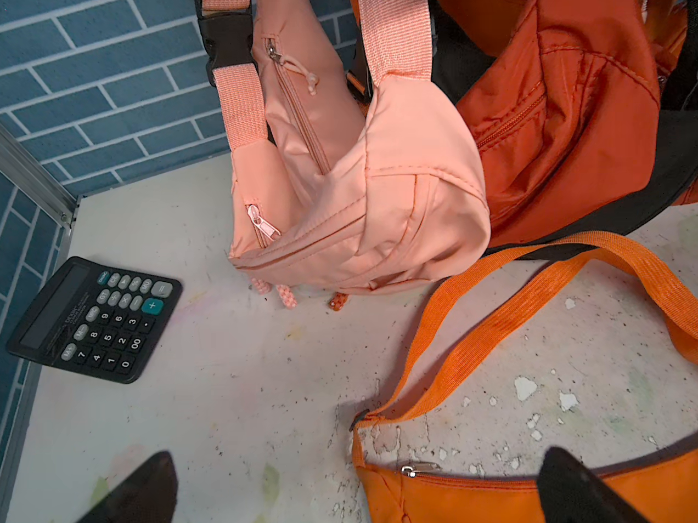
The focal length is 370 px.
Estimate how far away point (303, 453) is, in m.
0.326
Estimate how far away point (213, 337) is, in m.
0.401
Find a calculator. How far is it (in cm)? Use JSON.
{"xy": [93, 323], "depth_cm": 41.4}
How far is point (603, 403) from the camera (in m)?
0.320
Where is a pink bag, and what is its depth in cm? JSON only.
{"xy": [360, 204], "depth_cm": 20.2}
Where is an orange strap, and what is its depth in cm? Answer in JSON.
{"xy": [696, 332], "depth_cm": 30.7}
